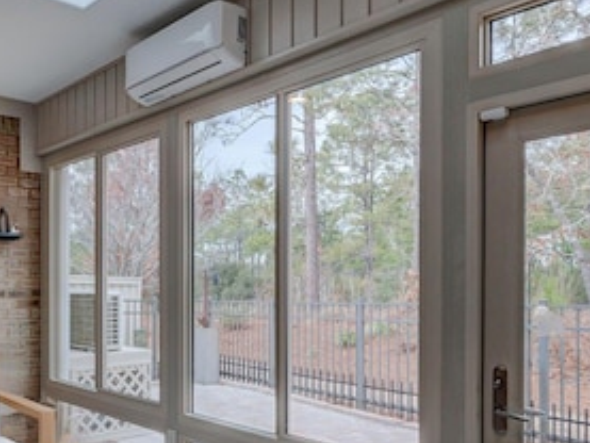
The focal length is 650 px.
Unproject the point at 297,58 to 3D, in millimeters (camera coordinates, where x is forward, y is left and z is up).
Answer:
(2977, 16, 683)

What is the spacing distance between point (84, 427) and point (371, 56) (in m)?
3.07

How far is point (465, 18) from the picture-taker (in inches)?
97.9

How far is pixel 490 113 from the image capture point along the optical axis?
7.83 ft

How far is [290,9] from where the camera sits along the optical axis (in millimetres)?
2947

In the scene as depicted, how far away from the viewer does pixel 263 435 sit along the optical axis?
2.96m

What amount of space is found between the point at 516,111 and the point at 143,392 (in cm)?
243

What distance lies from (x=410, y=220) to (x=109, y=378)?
2301 millimetres

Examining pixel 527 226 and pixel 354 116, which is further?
pixel 354 116

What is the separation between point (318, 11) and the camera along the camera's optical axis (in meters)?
2.84

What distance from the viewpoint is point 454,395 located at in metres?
2.37

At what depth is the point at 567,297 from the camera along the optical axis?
7.43 feet

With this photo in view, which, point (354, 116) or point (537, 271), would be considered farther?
point (354, 116)

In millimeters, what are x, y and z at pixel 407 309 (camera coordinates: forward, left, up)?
(2569, -402, -340)

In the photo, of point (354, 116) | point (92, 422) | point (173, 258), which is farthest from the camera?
point (92, 422)

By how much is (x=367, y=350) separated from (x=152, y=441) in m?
1.73

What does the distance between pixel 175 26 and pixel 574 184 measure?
1843mm

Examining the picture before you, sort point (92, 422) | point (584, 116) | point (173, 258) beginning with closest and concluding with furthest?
point (584, 116) < point (173, 258) < point (92, 422)

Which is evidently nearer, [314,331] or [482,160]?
[482,160]

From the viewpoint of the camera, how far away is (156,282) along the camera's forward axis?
3.67 meters

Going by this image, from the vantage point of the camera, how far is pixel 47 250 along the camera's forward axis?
15.0 feet

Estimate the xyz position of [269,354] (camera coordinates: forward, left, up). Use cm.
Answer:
(305, 12, -63)

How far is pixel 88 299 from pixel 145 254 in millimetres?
779
